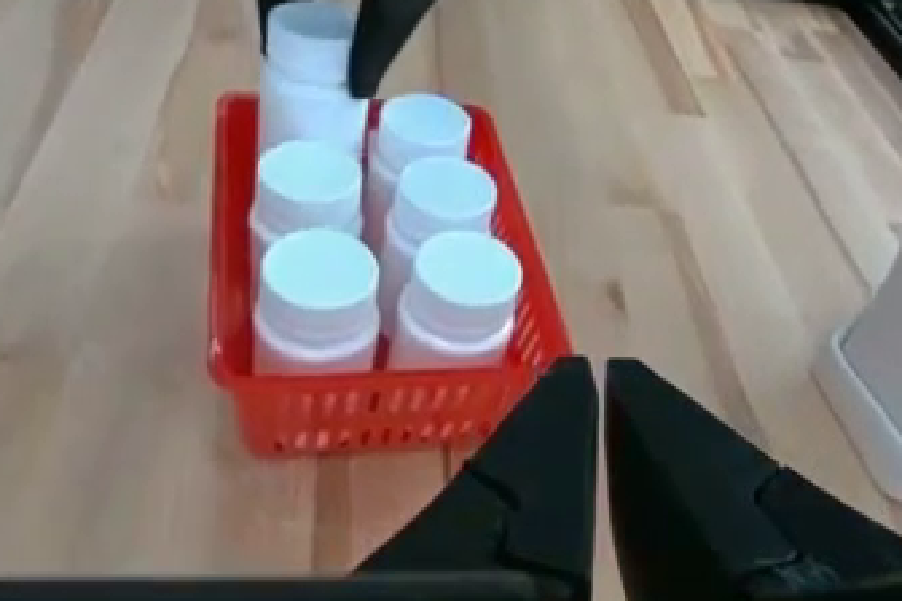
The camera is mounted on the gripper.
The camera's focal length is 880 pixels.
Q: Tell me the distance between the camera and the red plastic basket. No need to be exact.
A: 0.28 m
